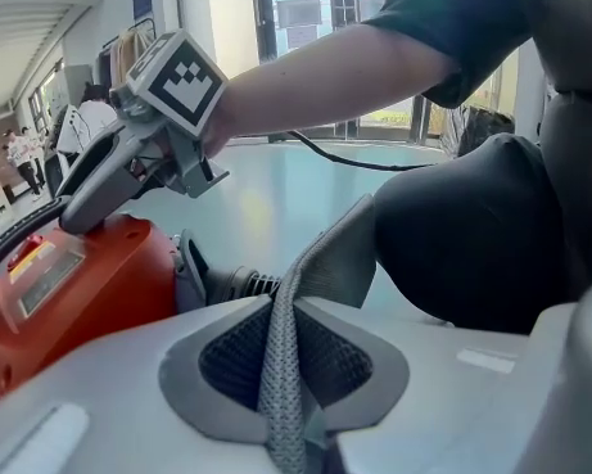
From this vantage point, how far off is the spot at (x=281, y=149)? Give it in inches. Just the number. 63.3
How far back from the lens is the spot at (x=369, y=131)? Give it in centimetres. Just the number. 164.5
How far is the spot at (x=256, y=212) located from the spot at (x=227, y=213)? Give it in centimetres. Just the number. 14.9
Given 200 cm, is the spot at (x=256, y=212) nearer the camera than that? Yes
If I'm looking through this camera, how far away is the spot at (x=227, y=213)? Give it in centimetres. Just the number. 95.1
